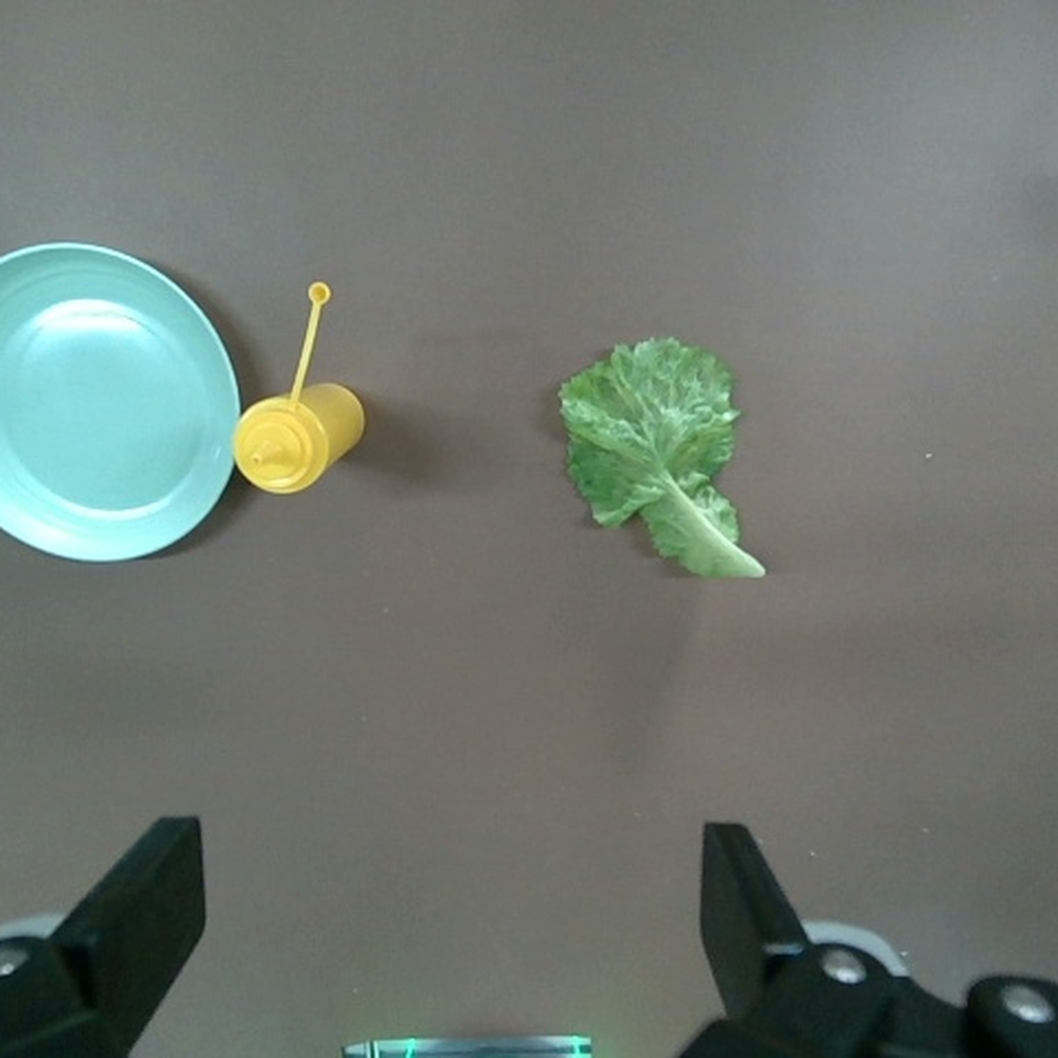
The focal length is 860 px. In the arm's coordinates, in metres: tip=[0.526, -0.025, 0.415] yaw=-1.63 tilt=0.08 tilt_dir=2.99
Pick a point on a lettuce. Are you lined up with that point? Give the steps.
Lettuce: pixel (646, 413)
Where the gripper would land: (499, 499)
Gap right in the picture ≈ 0.096 m
Gap up in the picture ≈ 0.058 m
Picture right, in the arm's axes = (cos(yaw), sin(yaw)) = (cos(-1.63), sin(-1.63)) = (-0.059, -0.998)
Picture up, in the arm's axes = (-sin(yaw), cos(yaw)) = (0.998, -0.059)
Move = gap right × picture right + gap up × picture up = 0.096 × (-0.059, -0.998) + 0.058 × (0.998, -0.059) = (0.052, -0.099) m
Target = tip + move = (0.526, -0.025) + (0.052, -0.099) = (0.578, -0.124) m
Distance to move = √(0.052² + (-0.099)²) = 0.112 m
Lined up (within 0.02 m)? 0.112 ≥ 0.02, so no
